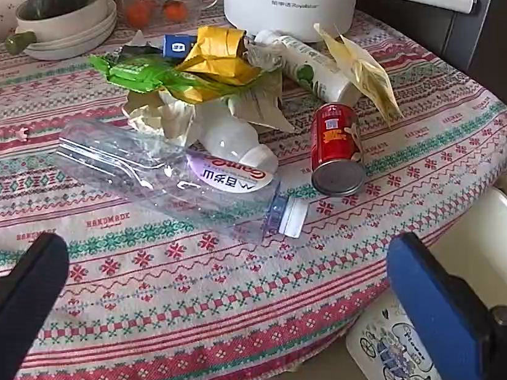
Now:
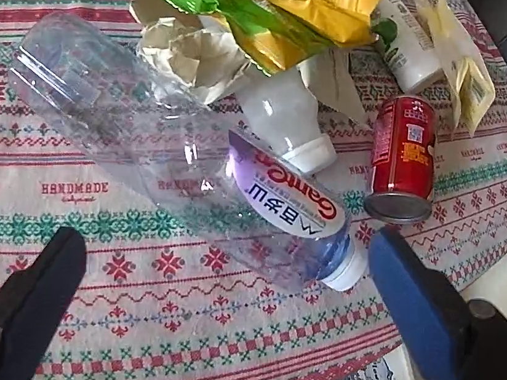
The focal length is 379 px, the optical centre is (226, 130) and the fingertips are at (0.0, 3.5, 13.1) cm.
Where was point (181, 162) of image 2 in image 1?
[176, 192]
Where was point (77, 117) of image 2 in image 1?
[105, 181]
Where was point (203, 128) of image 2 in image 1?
[183, 166]
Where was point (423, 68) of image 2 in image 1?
[338, 86]
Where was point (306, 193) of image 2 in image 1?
[241, 168]
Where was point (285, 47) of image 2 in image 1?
[202, 91]
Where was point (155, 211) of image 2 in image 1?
[162, 222]
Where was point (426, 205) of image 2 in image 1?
[363, 169]
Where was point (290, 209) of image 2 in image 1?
[230, 178]
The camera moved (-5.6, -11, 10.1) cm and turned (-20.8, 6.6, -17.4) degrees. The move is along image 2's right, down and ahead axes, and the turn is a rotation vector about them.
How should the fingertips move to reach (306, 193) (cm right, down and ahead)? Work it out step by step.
In image 1: (241, 168)
Lens distortion: small
Without the rotation = (241, 168) rotated by (20.8, -6.6, 17.4) degrees = (206, 26)
Disparity in y = 26 - 193 = -167 px
Pixels from centre = 26 - 130 = -104 px
Depth = (focal length · move down - pixels from centre · move ahead) / disparity = (379 · (-11) - (-104) · 10.1) / (-167) = (-4169 - (-1050.4)) / (-167) = -3118.6 / (-167) = 18.7 cm
Right of the camera ≈ 4.1 cm
Down from the camera ≈ 3.2 cm
Offset = (right, down, depth) - fingertips = (4.1, 3.2, 18.7) - (0.0, 3.5, 13.1) = (4.1, -0.3, 5.6) cm
If I closed now, would that point be between the fingertips? no
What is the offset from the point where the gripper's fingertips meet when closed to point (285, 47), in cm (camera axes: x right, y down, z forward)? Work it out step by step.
In image 1: (202, 91)
Lens distortion: small
Without the rotation = (202, 91) rotated by (20.8, -6.6, 17.4) degrees = (190, -73)
Disparity in y = -73 - 47 = -120 px
Pixels from centre = -73 - 130 = -203 px
Depth = (focal length · move down - pixels from centre · move ahead) / disparity = (379 · (-11) - (-203) · 10.1) / (-120) = (-4169 - (-2050.3)) / (-120) = -2118.7 / (-120) = 17.7 cm
Right of the camera = (x - centre x) · depth / focal length = (285 - 226) · 17.7 / 379 = 2.8 cm
Down from the camera = (y - centre y) · depth / focal length = (47 - 130) · 17.7 / 379 = -3.9 cm
Offset = (right, down, depth) - fingertips = (2.8, -3.9, 17.7) - (0.0, 3.5, 13.1) = (2.8, -7.4, 4.6) cm
If I closed now, would that point be between the fingertips? no
